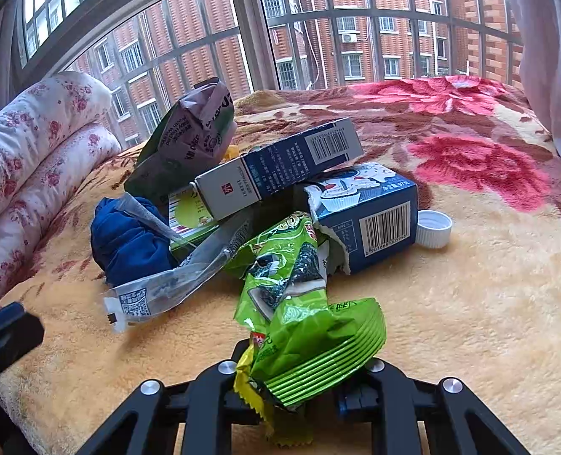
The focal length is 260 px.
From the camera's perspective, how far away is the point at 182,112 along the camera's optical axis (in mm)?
201

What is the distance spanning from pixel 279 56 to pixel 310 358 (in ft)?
2.105

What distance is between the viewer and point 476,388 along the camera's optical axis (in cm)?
6.9

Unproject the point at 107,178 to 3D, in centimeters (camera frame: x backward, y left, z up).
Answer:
(-43.2, 35.0, 10.8)

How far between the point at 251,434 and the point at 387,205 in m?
0.138

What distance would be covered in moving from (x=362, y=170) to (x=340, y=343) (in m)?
0.131

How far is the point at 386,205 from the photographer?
0.469 feet

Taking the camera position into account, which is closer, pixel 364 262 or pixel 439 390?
pixel 439 390

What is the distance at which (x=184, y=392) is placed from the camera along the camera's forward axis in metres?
0.068

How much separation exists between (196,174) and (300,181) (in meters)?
0.129

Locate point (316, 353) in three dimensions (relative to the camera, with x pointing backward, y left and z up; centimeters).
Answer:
(-6.6, -1.0, -3.5)

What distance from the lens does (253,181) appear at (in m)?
0.155

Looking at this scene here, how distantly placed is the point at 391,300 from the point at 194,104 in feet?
0.695

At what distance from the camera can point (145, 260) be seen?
151mm

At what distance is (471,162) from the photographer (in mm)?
234

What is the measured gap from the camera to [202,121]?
20.8cm

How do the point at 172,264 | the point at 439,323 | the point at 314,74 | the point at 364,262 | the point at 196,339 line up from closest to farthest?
the point at 439,323 → the point at 196,339 → the point at 364,262 → the point at 172,264 → the point at 314,74

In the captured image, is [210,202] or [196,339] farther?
[210,202]

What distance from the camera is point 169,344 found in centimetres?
12.4

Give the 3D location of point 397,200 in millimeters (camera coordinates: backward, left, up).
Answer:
(-145, -70, 18)

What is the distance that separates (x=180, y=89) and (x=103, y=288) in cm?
69.5

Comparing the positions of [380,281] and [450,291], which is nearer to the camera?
[450,291]

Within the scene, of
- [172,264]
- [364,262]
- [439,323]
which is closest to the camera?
[439,323]
